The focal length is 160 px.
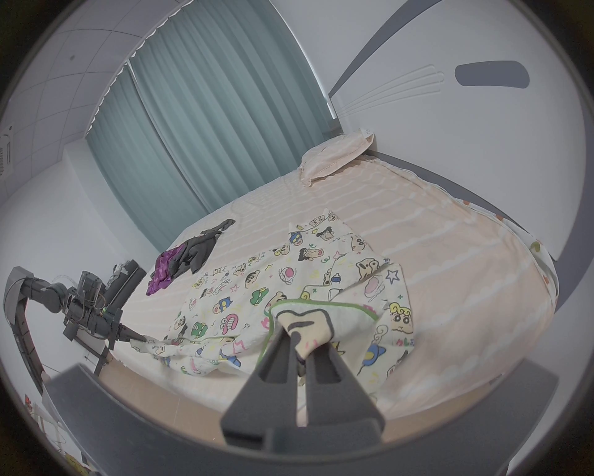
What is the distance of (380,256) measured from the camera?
0.869 ft

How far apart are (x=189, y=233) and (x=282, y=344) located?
1.591 meters

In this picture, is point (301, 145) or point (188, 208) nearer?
point (301, 145)

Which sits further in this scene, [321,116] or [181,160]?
[181,160]

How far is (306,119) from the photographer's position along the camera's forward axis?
1355 mm

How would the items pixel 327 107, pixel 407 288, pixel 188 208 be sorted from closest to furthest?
pixel 407 288 → pixel 327 107 → pixel 188 208

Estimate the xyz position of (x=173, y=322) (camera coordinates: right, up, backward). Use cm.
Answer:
(-39.2, -26.6, -39.7)

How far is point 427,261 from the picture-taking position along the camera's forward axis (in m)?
0.228

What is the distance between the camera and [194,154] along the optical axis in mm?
1491

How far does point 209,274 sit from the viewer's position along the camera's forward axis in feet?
1.701

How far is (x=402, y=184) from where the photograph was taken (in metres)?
0.427

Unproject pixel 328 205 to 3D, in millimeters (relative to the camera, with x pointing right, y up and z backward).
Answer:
(107, 110, -531)

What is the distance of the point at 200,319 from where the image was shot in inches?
13.40

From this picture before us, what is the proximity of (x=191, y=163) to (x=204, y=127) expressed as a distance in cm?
43.4

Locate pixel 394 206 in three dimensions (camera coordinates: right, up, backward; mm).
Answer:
(257, 84, -376)

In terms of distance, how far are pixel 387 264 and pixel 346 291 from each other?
0.085m

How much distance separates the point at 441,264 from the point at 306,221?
0.383m

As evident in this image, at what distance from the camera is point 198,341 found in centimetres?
29.2

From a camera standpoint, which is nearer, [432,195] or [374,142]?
[432,195]

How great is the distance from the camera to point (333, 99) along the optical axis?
0.893 metres

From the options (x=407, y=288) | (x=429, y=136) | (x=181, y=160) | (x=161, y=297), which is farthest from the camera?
(x=181, y=160)

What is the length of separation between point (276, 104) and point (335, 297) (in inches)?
67.62

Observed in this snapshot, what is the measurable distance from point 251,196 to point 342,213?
0.966 meters
